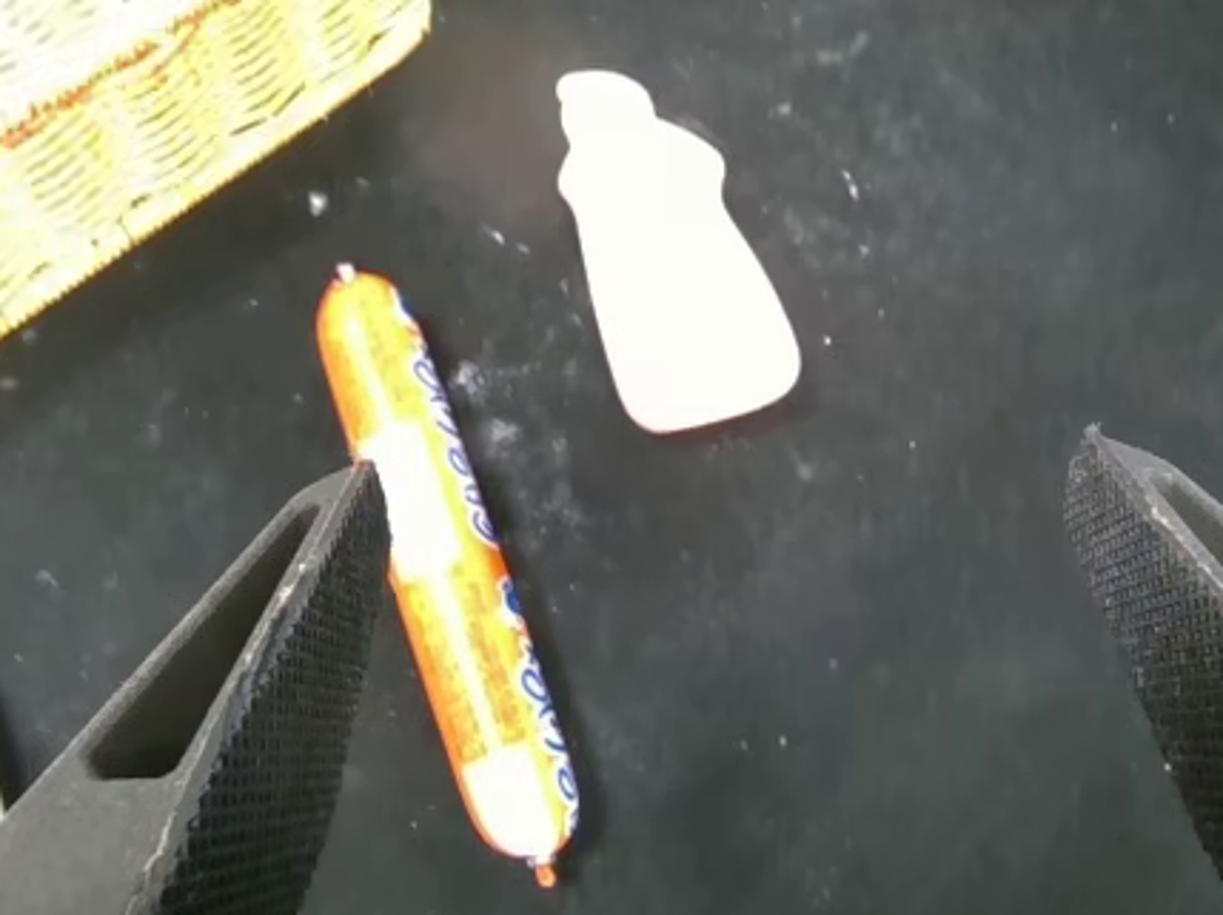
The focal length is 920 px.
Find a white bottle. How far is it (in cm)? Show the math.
Location: (705, 357)
Opposite edges: (589, 266), (727, 220)
Apparent span = sqrt((727 - 589)^2 + (266 - 220)^2) = 145 px
True span: about 4.5 cm
Distance = focal length * true span / apparent span = 920 * 4.5 / 145 = 28.6 cm
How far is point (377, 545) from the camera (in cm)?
11.9
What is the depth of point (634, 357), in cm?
26.3
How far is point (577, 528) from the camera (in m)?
0.270
